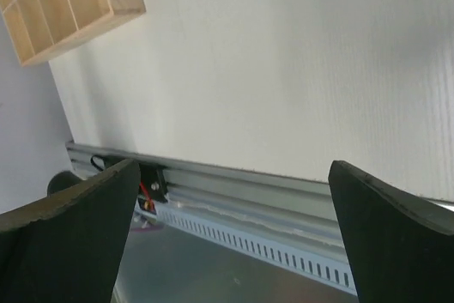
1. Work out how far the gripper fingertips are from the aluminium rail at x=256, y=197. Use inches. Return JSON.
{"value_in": 12}
